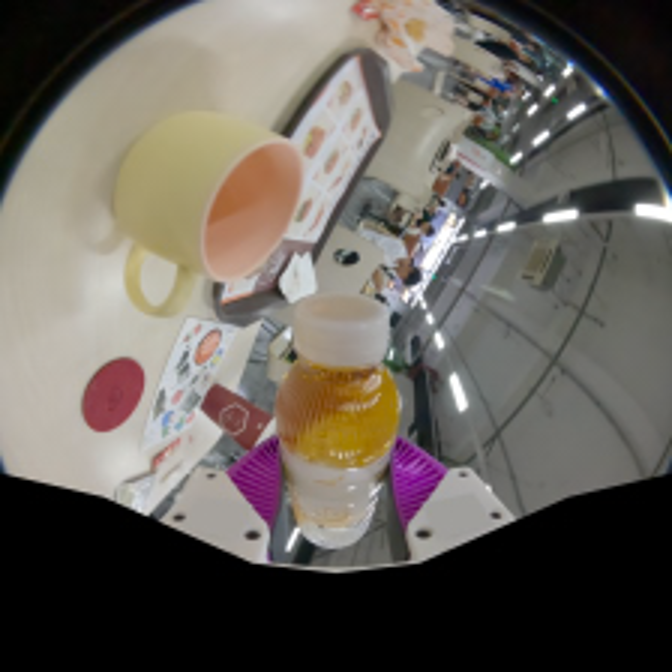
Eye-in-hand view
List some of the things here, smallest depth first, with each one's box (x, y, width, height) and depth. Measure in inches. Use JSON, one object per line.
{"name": "yellow mug", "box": [114, 111, 189, 204], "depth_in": 3.3}
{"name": "sticker sheet", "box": [141, 318, 96, 132], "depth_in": 12.5}
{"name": "dark red card", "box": [201, 384, 72, 66], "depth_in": 15.9}

